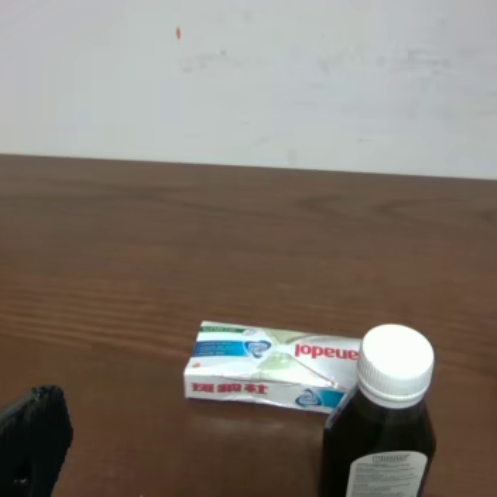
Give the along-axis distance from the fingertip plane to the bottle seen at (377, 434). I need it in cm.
6.7 centimetres
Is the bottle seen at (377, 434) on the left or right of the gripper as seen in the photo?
right
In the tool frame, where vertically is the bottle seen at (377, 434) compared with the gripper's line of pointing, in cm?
8.4 centimetres down
